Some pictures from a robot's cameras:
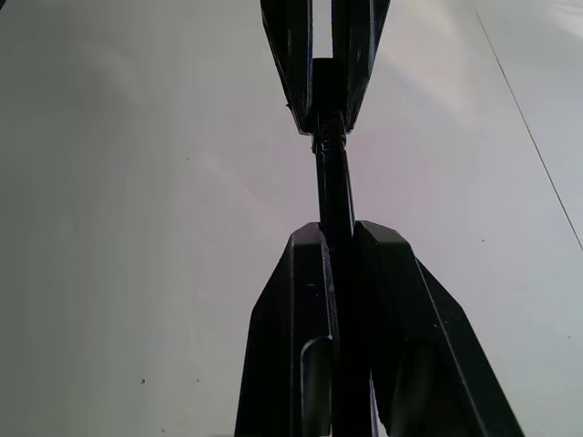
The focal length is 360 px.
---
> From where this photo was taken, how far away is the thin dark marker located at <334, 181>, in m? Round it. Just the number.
0.10
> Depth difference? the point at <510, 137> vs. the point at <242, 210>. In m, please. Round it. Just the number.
0.07
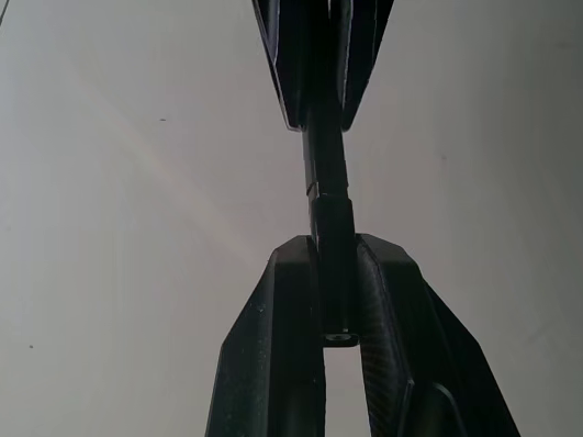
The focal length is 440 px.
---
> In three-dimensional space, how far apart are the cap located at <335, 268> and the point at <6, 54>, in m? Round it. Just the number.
0.24
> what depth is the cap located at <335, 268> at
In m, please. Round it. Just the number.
0.09
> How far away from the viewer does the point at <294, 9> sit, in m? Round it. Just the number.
0.10
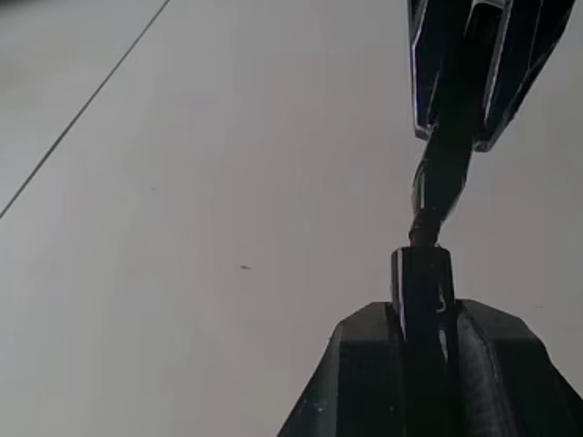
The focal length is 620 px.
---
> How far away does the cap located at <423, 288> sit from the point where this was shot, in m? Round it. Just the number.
0.10
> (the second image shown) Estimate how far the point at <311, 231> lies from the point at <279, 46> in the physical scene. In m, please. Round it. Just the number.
0.04
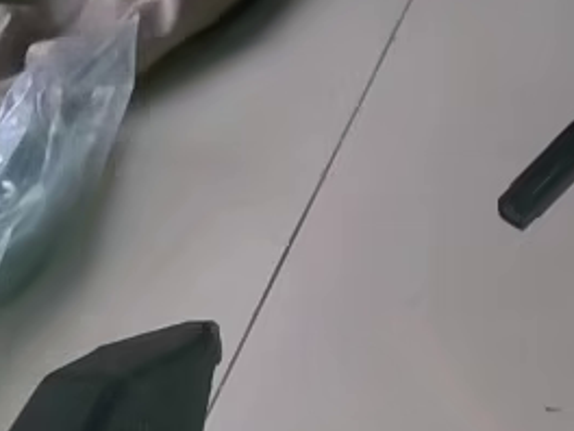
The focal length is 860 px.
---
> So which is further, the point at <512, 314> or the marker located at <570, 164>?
point at <512, 314>
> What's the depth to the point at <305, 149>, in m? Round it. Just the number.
0.35
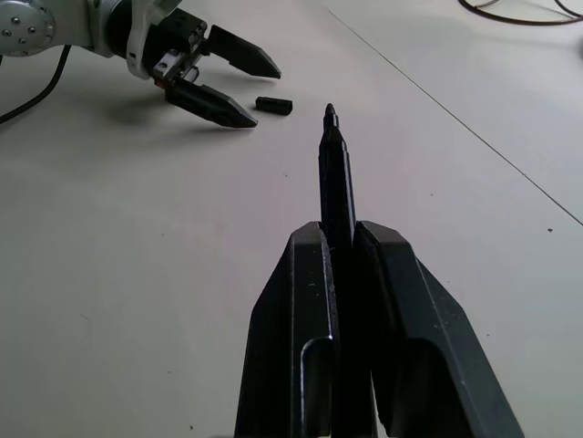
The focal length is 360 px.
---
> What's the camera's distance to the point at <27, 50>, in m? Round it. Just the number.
0.25
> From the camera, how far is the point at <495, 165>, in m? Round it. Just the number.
0.26
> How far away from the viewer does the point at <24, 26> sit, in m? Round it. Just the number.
0.24
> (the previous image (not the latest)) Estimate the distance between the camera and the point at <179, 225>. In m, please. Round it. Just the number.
0.35
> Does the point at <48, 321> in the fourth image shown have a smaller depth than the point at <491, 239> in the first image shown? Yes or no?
no
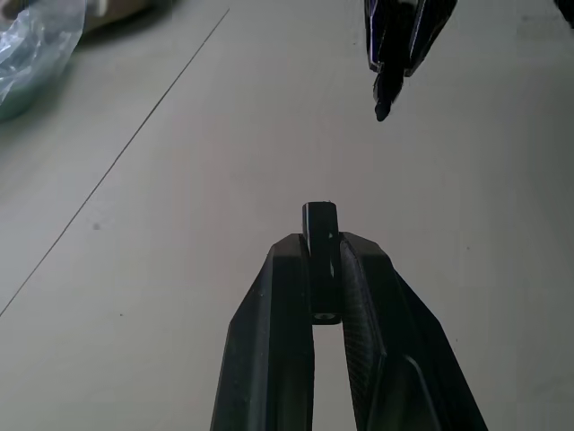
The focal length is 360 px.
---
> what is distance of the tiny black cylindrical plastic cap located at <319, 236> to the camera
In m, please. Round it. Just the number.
0.10
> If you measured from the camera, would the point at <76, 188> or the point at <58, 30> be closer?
point at <76, 188>
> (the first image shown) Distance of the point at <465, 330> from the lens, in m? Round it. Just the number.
0.06
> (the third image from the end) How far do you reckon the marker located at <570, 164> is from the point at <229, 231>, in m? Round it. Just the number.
0.16
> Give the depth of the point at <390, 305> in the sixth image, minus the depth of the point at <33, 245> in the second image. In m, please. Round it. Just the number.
-0.12
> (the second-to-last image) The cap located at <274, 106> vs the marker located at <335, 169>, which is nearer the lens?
marker
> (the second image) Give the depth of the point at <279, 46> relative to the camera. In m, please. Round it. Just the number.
0.10
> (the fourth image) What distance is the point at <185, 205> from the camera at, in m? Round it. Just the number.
0.36
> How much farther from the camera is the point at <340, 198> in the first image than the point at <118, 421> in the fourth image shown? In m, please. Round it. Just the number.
0.02
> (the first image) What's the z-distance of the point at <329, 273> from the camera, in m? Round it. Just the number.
0.07
